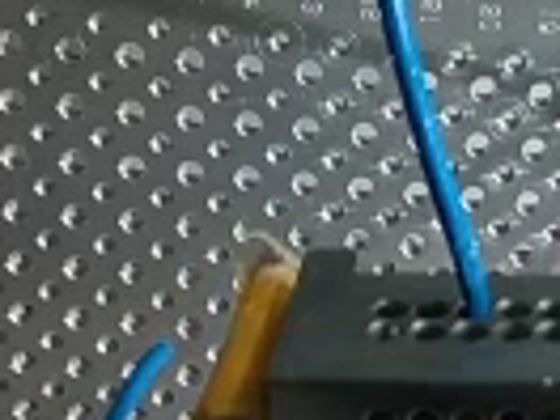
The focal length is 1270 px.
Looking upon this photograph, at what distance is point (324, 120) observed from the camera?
498 mm

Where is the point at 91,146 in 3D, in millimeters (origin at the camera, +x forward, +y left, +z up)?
(511, 70, 24)

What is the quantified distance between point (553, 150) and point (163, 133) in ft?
0.49

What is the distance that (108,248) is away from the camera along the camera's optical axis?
1.742 ft

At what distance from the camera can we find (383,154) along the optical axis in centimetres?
49.8

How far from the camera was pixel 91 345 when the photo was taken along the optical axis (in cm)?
54.7

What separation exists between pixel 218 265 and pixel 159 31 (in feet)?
0.31

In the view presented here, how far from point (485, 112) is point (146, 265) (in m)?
0.15

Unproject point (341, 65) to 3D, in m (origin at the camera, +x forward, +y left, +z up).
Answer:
(0.490, -0.023, 0.055)

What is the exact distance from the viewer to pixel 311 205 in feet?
1.67

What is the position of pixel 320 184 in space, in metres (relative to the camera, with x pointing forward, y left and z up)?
(0.506, -0.016, 0.010)

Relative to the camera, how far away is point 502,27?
474mm

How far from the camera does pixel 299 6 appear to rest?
0.48m

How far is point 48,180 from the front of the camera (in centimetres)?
52.0

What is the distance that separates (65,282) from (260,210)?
0.09 m

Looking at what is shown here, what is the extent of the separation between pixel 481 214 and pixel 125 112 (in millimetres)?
141

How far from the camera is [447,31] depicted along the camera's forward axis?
47.9 centimetres
